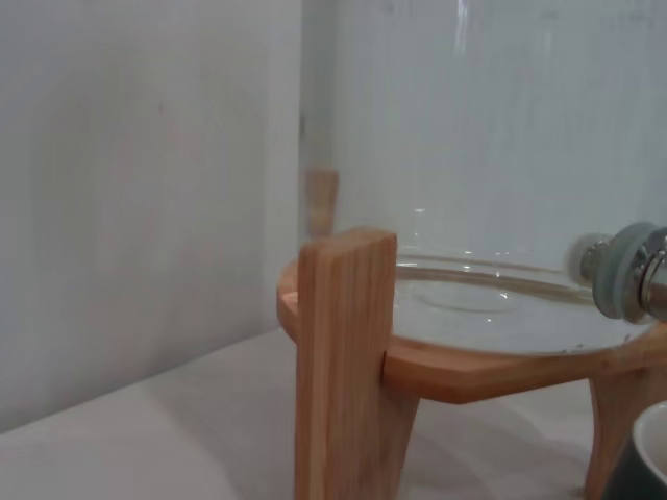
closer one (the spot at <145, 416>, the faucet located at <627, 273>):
the faucet located at <627, 273>
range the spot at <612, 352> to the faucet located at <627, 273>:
38 millimetres
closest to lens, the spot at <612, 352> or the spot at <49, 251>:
the spot at <612, 352>
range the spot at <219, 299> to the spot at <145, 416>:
107 millimetres
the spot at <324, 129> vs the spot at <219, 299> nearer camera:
the spot at <324, 129>
